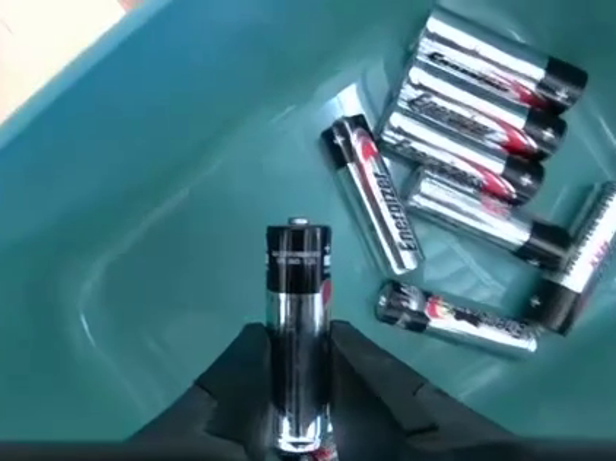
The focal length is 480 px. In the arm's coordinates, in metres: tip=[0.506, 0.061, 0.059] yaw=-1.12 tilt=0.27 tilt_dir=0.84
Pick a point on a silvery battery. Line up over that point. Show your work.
Silvery battery: pixel (470, 51)
Going straight down, the gripper lands at: (288, 346)
Gap right in the picture ≈ 0.052 m
Gap up in the picture ≈ 0.077 m
Picture right, in the arm's axes = (cos(yaw), sin(yaw)) = (cos(-1.12), sin(-1.12)) = (0.436, -0.900)
Picture up, in the arm's axes = (-sin(yaw), cos(yaw)) = (0.900, 0.436)
Move = gap right · picture right + gap up · picture up = 0.052 · (0.436, -0.900) + 0.077 · (0.900, 0.436) = (0.092, -0.013) m
New position = tip + move = (0.506, 0.061) + (0.092, -0.013) = (0.598, 0.048) m
Length of the move = √(0.092² + (-0.013)²) = 0.093 m
Lined up already (within 0.02 m)? 0.093 ≥ 0.02, so no
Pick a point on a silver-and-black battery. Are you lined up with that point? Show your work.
Silver-and-black battery: pixel (295, 239)
Going straight down, the gripper lands at: (288, 346)
Gap right in the picture ≈ 0.001 m
Gap up in the picture ≈ 0.025 m
Picture right, in the arm's axes = (cos(yaw), sin(yaw)) = (cos(-1.12), sin(-1.12)) = (0.436, -0.900)
Picture up, in the arm's axes = (-sin(yaw), cos(yaw)) = (0.900, 0.436)
Move = gap right · picture right + gap up · picture up = 0.001 · (0.436, -0.900) + 0.025 · (0.900, 0.436) = (0.023, 0.010) m
New position = tip + move = (0.506, 0.061) + (0.023, 0.010) = (0.529, 0.071) m
Length of the move = √(0.023² + 0.010²) = 0.025 m
Lined up (within 0.02 m)? 0.025 ≥ 0.02, so no
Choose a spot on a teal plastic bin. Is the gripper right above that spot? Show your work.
Teal plastic bin: pixel (59, 289)
Going straight down, the gripper lands at: (288, 346)
Gap right in the picture ≈ -0.075 m
Gap up in the picture ≈ 0.005 m
Picture right, in the arm's axes = (cos(yaw), sin(yaw)) = (cos(-1.12), sin(-1.12)) = (0.436, -0.900)
Picture up, in the arm's axes = (-sin(yaw), cos(yaw)) = (0.900, 0.436)
Move = gap right · picture right + gap up · picture up = -0.075 · (0.436, -0.900) + 0.005 · (0.900, 0.436) = (-0.028, 0.070) m
New position = tip + move = (0.506, 0.061) + (-0.028, 0.070) = (0.478, 0.131) m
Length of the move = √((-0.028)² + 0.070²) = 0.075 m
Lined up (within 0.02 m)? 0.075 ≥ 0.02, so no
